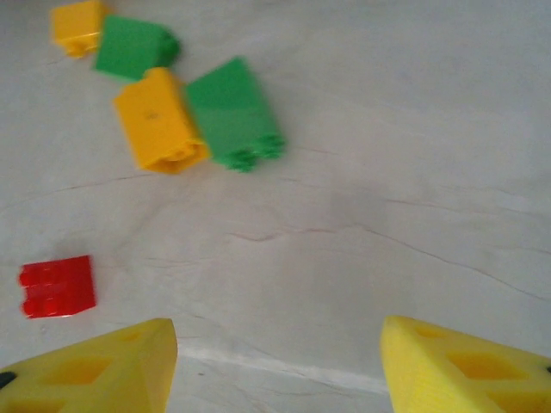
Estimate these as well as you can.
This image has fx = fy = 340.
tool tip to the green brick near [232, 112], distance please
(in centimetres) Round it. Tell me briefly. I'd put it at 10 centimetres.
tool tip to the red brick near [58, 286], distance please
(in centimetres) Round it. Tell me briefly. I'd put it at 15 centimetres.
tool tip to the yellow brick near [161, 120], distance please
(in centimetres) Round it. Tell me briefly. I'd put it at 11 centimetres.
